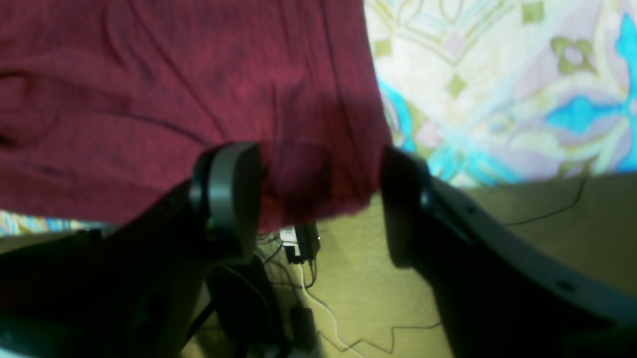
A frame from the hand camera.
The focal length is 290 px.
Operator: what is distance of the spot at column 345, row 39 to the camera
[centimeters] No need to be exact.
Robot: roughly 12 cm
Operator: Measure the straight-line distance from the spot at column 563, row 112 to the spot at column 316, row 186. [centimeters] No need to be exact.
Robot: roughly 10 cm
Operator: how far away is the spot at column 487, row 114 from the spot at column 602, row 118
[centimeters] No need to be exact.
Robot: roughly 4 cm
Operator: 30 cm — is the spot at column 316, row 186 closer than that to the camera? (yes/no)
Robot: yes
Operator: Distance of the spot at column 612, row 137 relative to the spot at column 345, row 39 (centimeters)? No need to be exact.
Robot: roughly 11 cm
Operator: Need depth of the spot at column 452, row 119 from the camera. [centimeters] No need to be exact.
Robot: roughly 12 cm
